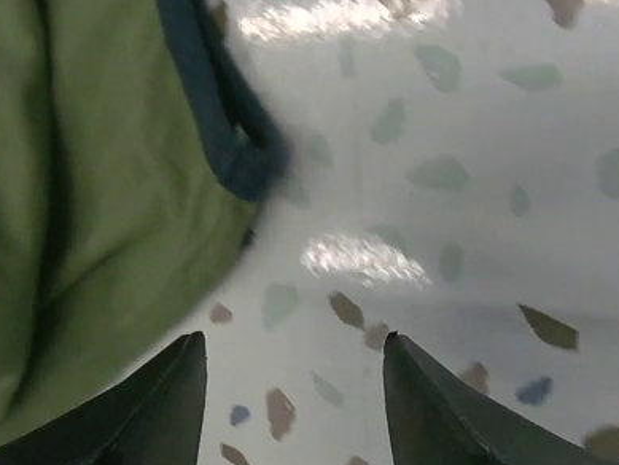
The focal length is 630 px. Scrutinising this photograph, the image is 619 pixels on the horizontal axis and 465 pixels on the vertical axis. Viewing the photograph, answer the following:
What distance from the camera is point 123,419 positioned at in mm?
90

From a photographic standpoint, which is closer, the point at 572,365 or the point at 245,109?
the point at 572,365

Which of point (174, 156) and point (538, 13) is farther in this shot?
point (174, 156)

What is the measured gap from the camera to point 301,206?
201 mm

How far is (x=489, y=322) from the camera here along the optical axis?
180 mm

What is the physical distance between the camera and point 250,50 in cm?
19.7

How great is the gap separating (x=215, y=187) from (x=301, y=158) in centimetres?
2.9

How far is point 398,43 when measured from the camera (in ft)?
0.575

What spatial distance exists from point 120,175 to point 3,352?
8.5cm

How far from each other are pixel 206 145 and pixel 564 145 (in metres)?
0.101

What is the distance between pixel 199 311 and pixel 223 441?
0.054 meters

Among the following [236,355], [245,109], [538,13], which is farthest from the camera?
[236,355]

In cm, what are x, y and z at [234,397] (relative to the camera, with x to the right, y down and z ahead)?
(-2.8, 6.2, 23.3)

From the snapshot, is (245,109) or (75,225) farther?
(75,225)

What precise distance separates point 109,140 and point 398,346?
14.5cm

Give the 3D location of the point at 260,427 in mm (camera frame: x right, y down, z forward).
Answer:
(-19, 73, 230)

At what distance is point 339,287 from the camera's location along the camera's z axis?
201mm

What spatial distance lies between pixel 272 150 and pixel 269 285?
0.046 metres

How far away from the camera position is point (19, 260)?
23.8 centimetres

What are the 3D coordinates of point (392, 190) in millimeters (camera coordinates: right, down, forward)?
(24, -12, 185)

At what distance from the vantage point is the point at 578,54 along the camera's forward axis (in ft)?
0.509

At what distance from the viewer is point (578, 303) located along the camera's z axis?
167mm

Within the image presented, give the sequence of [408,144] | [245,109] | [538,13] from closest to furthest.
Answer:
[538,13], [408,144], [245,109]
